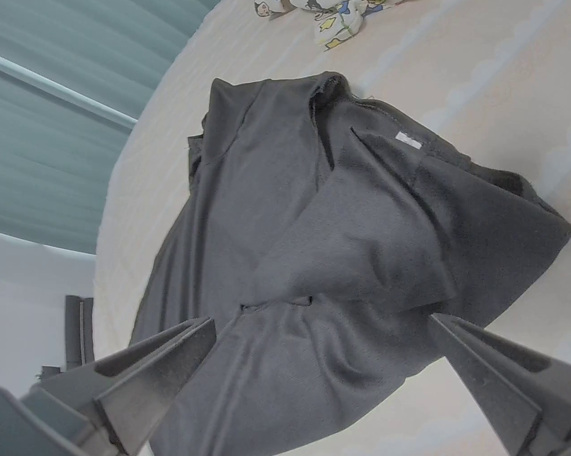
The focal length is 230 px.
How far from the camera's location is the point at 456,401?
89 millimetres

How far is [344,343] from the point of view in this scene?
129 mm

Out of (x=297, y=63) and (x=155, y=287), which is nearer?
(x=297, y=63)

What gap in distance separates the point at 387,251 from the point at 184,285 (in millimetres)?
251

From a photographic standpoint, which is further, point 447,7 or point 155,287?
point 155,287

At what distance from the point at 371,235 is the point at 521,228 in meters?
0.078

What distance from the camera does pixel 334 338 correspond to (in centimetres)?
13.4

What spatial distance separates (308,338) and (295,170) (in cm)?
13.3

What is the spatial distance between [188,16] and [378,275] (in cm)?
159.0

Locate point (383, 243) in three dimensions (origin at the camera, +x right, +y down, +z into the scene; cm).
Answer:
(5.2, 0.9, 11.8)

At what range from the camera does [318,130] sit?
0.592ft

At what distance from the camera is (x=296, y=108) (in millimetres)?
201

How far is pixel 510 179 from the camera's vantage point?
0.087m

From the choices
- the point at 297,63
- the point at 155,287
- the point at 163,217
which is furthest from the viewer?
the point at 163,217

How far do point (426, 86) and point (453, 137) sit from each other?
49 millimetres

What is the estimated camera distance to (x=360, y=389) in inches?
4.72

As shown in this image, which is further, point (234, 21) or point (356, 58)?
point (234, 21)

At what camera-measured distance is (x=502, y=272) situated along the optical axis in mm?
83

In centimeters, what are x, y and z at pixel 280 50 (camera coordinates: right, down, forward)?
(-1.3, -24.3, 27.0)

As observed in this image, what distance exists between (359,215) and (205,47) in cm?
72.8

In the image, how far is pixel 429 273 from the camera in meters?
0.104

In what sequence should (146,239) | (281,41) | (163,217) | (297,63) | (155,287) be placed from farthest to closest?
(146,239), (163,217), (155,287), (281,41), (297,63)

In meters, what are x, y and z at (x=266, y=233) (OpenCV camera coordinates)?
(-0.017, 0.005, 0.207)
